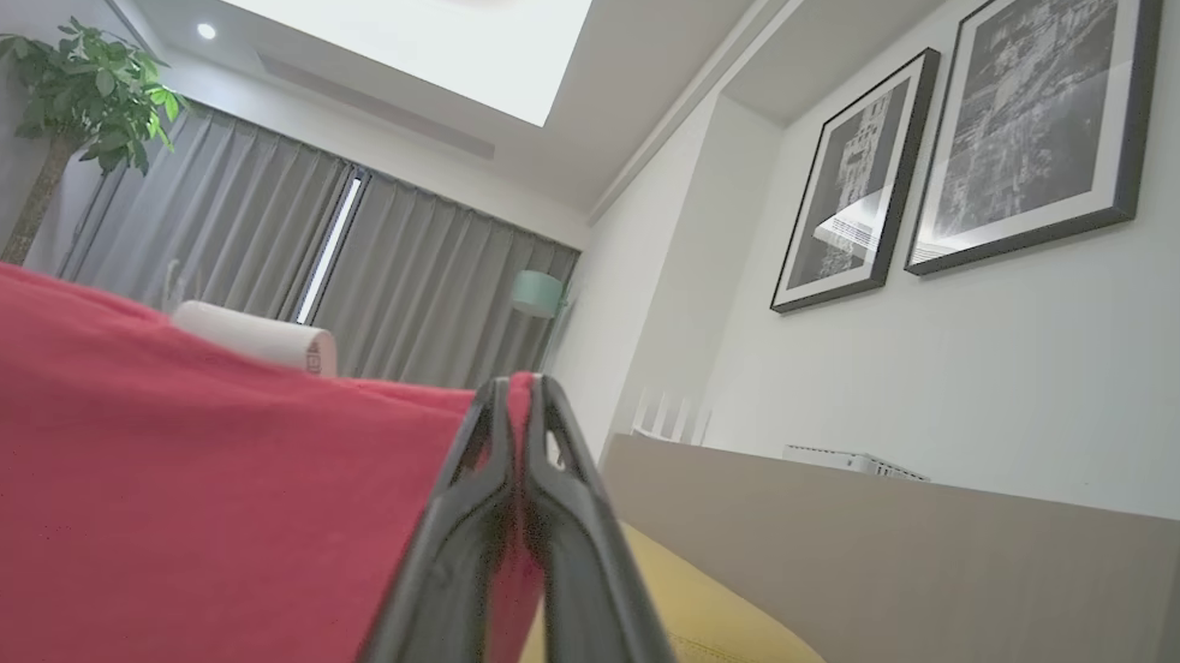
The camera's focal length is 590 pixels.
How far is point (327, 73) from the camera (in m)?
3.486
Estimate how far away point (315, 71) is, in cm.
351.0
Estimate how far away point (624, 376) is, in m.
1.961
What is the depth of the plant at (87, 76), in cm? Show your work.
Real size ~ 60.2 cm
Opposite edges: (57, 146), (105, 37)
Size in pixels = sqrt((105 - 57)**2 + (146 - 37)**2) = 119 px
Distance from the camera = focal length * real size / size in pixels = 590 * 60.2 / 119 = 298.5 cm
